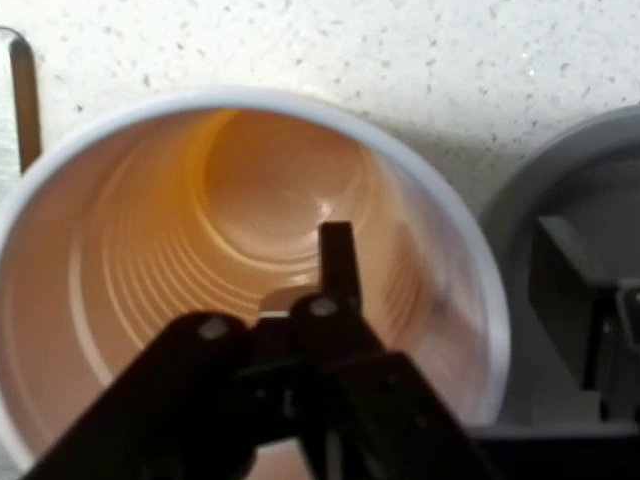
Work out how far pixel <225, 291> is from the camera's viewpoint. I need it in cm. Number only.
22.3
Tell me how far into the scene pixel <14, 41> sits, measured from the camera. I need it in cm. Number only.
22.4
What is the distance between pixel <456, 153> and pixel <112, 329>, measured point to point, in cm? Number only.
12.2
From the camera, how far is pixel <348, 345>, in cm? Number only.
11.5
